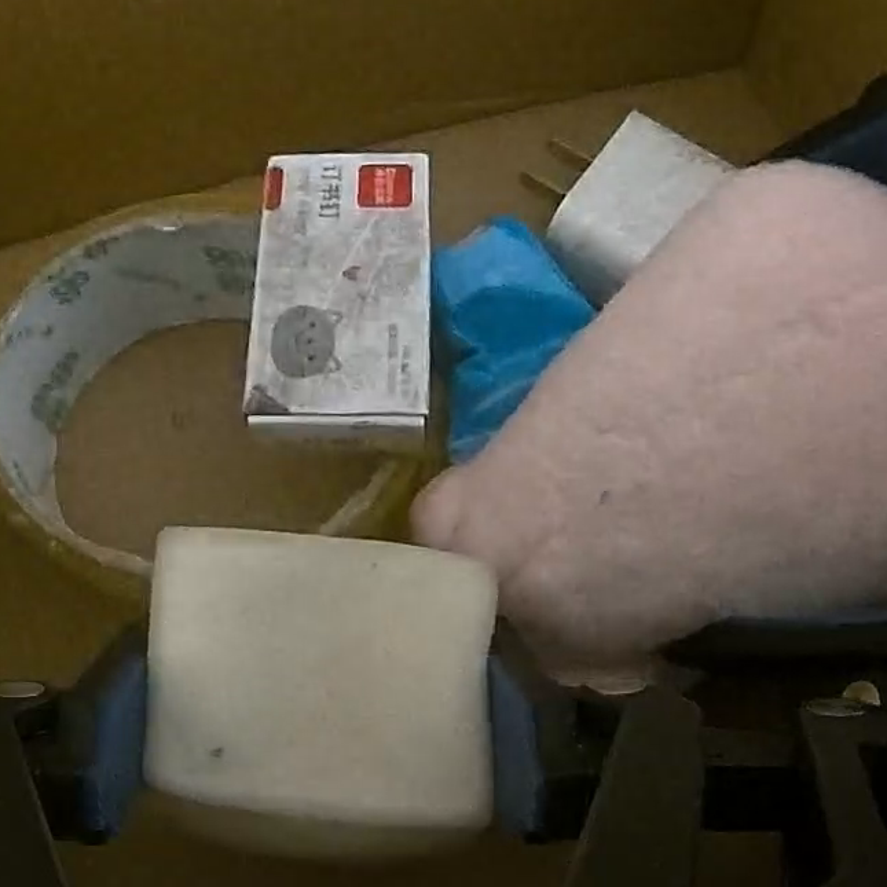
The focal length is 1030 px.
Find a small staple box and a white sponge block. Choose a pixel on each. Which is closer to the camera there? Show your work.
Small staple box: at (340, 300), depth ≈ 17.3 cm
White sponge block: at (319, 685), depth ≈ 12.8 cm
Depths: 12.8 < 17.3
Closer: white sponge block
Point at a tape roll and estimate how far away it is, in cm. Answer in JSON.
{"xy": [44, 341], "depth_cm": 20.7}
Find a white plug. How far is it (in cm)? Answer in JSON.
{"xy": [622, 204], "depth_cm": 21.5}
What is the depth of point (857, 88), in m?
0.213
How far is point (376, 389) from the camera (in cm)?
16.6
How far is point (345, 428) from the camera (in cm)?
16.6
